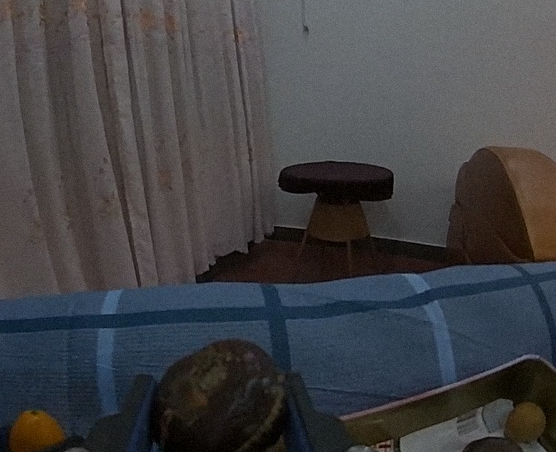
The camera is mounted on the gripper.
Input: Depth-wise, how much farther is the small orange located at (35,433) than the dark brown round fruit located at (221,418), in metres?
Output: around 0.059 meters
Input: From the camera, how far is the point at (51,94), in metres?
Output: around 1.032 meters
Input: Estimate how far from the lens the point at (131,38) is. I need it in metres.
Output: around 1.292 meters
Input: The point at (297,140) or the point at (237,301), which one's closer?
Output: the point at (237,301)
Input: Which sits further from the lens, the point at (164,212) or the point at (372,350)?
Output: the point at (164,212)
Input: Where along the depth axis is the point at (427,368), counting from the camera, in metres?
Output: around 0.213 meters
